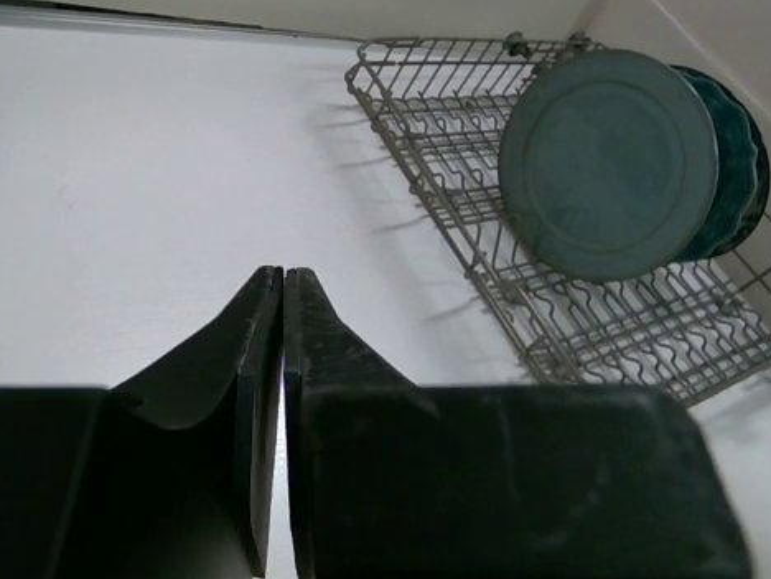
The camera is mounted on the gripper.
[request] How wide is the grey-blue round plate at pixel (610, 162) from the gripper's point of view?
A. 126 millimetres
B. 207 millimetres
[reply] B
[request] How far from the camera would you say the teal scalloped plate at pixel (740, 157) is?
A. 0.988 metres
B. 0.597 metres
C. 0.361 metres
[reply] B
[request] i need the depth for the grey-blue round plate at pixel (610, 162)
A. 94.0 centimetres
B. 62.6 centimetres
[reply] B
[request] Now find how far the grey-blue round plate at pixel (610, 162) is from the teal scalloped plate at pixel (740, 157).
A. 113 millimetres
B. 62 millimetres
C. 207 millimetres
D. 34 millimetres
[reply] A
